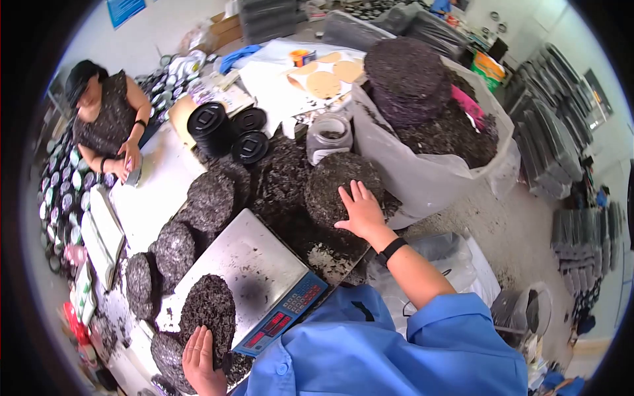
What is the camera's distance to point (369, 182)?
55.8 cm

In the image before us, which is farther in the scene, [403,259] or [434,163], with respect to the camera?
[434,163]

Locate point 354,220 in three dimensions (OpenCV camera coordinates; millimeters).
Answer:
(45, 40, 481)

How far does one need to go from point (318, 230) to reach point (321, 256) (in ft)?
0.281

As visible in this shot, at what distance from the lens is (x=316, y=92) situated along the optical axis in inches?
26.43

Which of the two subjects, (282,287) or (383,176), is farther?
(383,176)

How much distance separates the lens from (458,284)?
953 mm

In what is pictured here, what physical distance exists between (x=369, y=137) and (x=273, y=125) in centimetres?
38.9

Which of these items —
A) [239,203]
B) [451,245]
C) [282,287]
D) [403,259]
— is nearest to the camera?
[403,259]

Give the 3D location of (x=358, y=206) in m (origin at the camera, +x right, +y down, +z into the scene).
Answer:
(0.054, 0.006, 0.485)

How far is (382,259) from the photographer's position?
0.397m

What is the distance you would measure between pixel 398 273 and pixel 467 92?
78.5 centimetres

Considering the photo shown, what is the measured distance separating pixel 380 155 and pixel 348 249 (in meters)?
0.328

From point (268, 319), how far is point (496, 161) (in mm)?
814

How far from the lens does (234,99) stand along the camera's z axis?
0.757 metres

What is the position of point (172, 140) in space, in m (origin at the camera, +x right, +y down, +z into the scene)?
(-0.772, -0.301, 0.692)

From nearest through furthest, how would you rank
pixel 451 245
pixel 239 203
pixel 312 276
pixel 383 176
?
1. pixel 312 276
2. pixel 239 203
3. pixel 383 176
4. pixel 451 245

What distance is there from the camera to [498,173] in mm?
1452

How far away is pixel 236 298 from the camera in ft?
1.377

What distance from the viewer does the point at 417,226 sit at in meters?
1.431

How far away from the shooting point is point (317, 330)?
27.7cm

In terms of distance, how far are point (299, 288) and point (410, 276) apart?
0.279 metres

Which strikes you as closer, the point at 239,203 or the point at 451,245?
the point at 239,203
